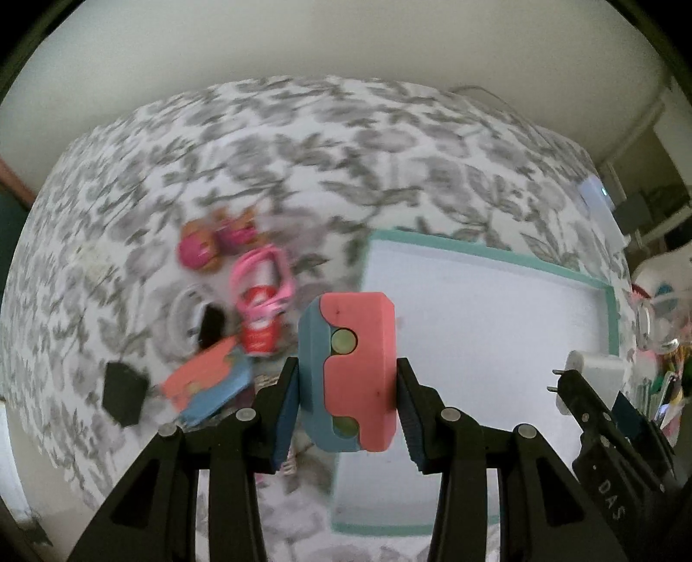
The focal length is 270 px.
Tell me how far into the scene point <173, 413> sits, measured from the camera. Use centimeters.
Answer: 18.6 centimeters.
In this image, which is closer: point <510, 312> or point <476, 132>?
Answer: Point <510, 312>.
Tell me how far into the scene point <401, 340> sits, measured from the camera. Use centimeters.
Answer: 20.3 centimeters.
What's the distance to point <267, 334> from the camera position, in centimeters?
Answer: 19.0 centimeters.
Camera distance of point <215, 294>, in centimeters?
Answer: 21.5 centimeters.
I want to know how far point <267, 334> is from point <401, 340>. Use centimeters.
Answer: 10.3 centimeters.
